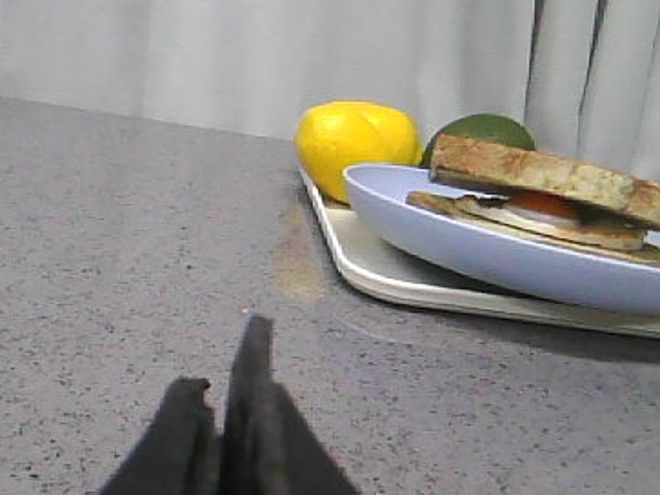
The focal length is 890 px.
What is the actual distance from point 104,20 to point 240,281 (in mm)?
386

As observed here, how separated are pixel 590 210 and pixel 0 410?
322 millimetres

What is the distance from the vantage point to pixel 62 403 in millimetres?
310

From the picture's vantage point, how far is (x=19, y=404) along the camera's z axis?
30.4 cm

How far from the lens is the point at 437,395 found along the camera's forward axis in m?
0.378

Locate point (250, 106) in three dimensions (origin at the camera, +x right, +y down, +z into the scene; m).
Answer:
(-0.071, -0.126, 0.791)

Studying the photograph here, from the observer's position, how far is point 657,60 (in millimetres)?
833

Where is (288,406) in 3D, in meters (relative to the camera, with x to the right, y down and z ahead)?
(-0.005, 0.020, 0.111)

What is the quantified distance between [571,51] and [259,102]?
273 millimetres

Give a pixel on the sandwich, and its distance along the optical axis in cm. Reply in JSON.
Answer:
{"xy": [557, 195], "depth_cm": 47.6}

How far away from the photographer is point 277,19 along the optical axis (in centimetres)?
76.5

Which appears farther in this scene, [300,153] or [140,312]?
[300,153]

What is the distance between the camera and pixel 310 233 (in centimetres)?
55.0

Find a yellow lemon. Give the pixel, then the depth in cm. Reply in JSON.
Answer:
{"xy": [359, 146], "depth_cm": 58.5}

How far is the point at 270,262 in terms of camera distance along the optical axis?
0.488 m

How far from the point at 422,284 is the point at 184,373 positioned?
0.593ft

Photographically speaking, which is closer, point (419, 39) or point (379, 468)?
point (379, 468)

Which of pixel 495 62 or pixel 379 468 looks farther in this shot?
pixel 495 62

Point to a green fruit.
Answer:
[480,133]

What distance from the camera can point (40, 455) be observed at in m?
0.278
